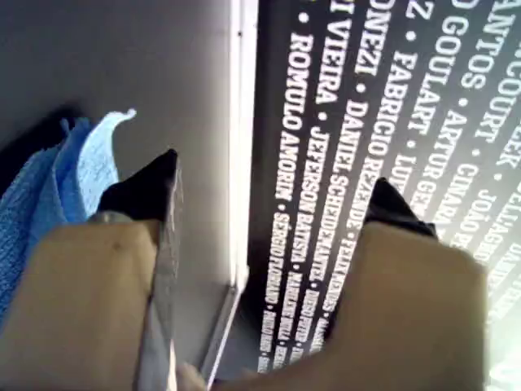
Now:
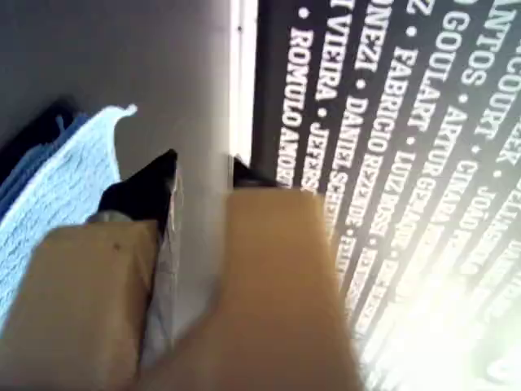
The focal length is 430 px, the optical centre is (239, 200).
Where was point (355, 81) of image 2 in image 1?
[355, 85]
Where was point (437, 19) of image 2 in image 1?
[436, 23]
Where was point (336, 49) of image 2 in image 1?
[336, 53]
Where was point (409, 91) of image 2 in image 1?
[408, 95]
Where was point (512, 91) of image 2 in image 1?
[511, 95]
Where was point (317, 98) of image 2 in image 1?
[318, 102]
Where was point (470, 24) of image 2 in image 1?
[469, 28]
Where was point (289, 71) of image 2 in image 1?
[289, 75]
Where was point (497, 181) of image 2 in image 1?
[498, 184]
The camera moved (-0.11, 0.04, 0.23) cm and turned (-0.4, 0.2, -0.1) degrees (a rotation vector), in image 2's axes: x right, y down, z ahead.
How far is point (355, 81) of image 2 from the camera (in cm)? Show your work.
In image 1: (355, 85)
Lens distortion: small
Without the rotation = (355, 85) rotated by (0.4, -0.2, 0.1) degrees = (354, 82)
Parallax in x = 354 - 355 = -1 px, too small to triangulate
Estimated depth ~ 57.5 cm
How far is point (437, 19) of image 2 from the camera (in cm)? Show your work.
In image 1: (436, 23)
Lens distortion: small
Without the rotation = (436, 23) rotated by (0.4, -0.2, 0.1) degrees = (435, 20)
Parallax in x = 435 - 437 = -2 px, too small to triangulate
Estimated depth ~ 49.4 cm
